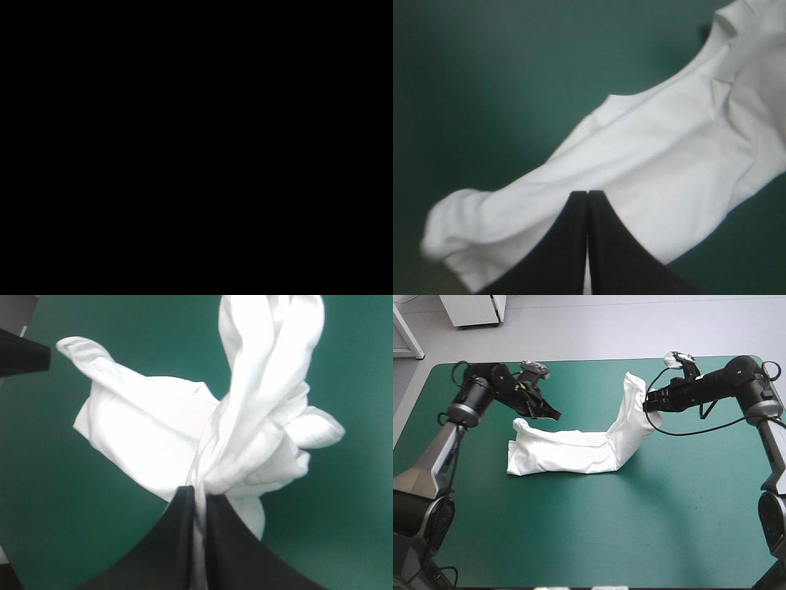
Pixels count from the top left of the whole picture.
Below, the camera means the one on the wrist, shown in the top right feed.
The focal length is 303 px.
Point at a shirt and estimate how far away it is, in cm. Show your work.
Position in the image: (657, 159)
Opposite edges: (593, 111), (688, 249)
Size in pixels = sqrt((688 - 593)^2 + (249 - 111)^2) = 168 px
Actual size ≈ 14.8 cm
Distance from the camera = focal length * actual size / size in pixels = 303 * 14.8 / 168 = 26.7 cm
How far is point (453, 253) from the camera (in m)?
0.249
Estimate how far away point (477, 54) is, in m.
0.272
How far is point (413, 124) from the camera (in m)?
0.264
